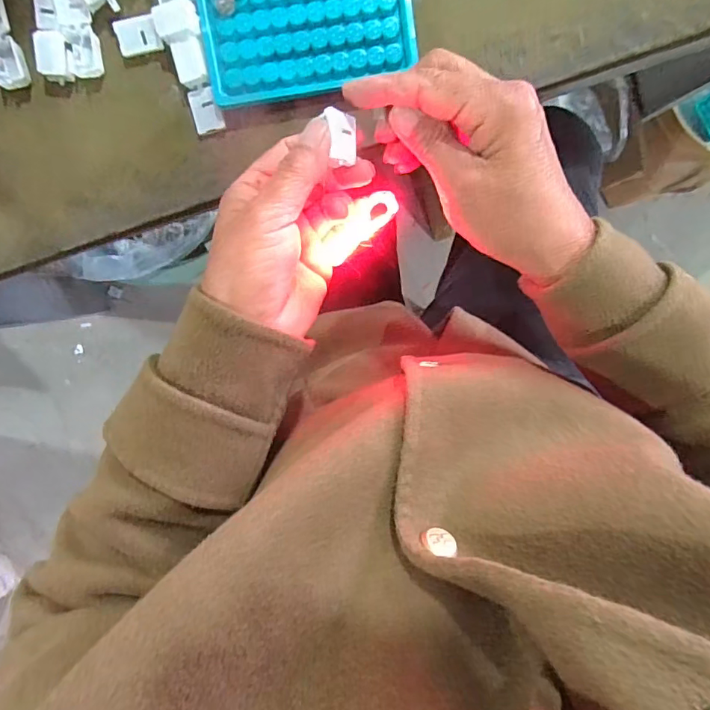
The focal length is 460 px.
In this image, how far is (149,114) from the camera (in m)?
0.305

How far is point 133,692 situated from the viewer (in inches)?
5.64

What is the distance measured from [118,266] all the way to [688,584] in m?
0.839

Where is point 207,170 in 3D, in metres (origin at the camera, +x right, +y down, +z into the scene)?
(-0.099, -0.124, 0.311)

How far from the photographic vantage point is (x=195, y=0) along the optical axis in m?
0.282

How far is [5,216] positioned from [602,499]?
0.387 meters

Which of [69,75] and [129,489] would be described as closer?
[129,489]

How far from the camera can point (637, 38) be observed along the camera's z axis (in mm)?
302

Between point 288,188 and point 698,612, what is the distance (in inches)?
9.31

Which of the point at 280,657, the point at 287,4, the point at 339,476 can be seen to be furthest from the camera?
the point at 287,4

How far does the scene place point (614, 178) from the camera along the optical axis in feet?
2.405

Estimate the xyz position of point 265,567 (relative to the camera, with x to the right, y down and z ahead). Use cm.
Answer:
(-3.4, 8.1, 17.6)

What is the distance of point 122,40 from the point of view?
29.1 centimetres

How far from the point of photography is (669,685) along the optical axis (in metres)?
0.109

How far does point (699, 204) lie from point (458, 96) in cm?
100.7

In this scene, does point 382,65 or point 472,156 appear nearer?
point 472,156

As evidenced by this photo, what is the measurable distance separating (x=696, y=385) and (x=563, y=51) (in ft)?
0.741

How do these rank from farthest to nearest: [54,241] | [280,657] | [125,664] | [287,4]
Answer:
[54,241], [287,4], [280,657], [125,664]

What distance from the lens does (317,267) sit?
0.946 feet

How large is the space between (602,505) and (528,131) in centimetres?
16.5

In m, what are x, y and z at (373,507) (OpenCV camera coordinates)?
(0.008, 0.069, 0.209)

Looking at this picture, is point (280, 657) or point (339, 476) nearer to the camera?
point (280, 657)

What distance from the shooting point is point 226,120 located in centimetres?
30.3
